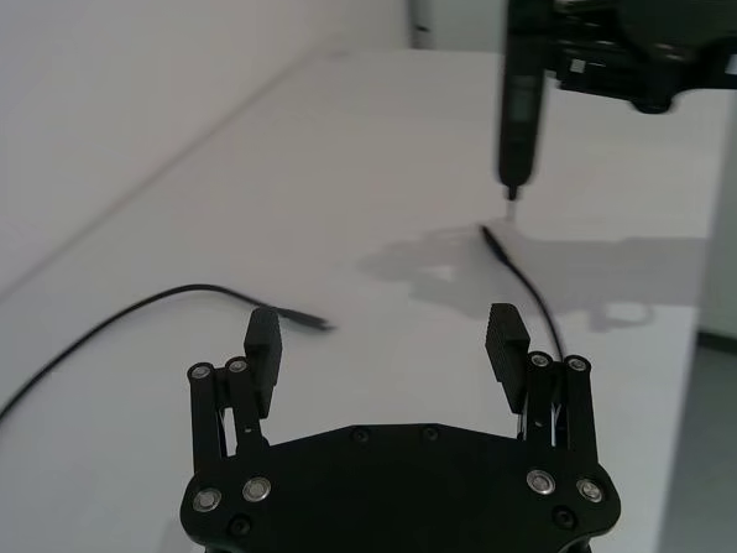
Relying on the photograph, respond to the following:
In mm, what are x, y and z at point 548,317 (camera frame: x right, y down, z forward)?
(121, 27, 327)

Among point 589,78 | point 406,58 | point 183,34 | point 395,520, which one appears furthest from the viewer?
point 406,58

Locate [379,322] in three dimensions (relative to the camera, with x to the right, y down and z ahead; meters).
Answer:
(0.008, 0.033, 0.348)

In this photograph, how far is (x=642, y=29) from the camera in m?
0.225

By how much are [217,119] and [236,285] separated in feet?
1.070

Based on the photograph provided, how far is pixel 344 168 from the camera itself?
517 millimetres

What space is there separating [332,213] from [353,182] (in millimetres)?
54

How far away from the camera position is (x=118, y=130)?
50.3cm

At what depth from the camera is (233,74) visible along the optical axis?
64.1 centimetres

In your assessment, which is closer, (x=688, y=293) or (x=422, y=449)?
(x=422, y=449)

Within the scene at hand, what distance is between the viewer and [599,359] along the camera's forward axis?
0.301 m

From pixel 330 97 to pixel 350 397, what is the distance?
482 mm

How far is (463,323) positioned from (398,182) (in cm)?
19.3

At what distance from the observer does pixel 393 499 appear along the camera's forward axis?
9.8cm

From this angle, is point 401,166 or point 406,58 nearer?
point 401,166

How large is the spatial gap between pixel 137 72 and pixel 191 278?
10.06 inches

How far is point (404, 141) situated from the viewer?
543 millimetres

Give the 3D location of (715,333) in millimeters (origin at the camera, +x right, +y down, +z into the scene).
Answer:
(818, 134, 1138)

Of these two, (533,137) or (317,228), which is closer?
(533,137)

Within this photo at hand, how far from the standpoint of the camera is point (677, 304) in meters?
0.319

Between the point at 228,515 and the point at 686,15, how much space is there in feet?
0.926

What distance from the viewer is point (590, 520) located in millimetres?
93

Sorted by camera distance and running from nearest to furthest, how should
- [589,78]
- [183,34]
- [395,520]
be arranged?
[395,520] < [589,78] < [183,34]
